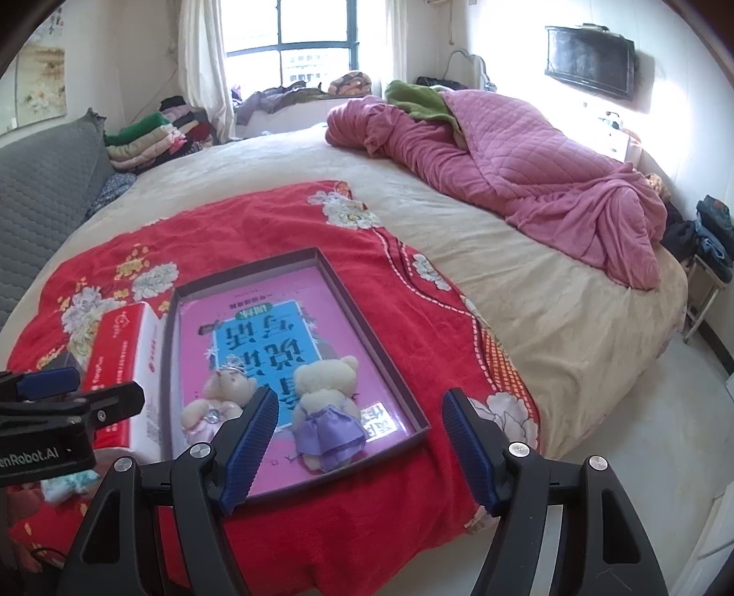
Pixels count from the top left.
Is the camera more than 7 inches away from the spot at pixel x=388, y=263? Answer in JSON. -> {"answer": true}
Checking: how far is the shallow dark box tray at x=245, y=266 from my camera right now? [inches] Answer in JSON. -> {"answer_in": 15.3}
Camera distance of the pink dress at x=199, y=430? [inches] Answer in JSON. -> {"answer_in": 7.8}
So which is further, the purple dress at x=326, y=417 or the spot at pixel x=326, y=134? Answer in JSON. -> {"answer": "spot at pixel x=326, y=134"}
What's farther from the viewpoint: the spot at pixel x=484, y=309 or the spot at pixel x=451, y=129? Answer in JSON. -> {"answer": "spot at pixel x=451, y=129"}
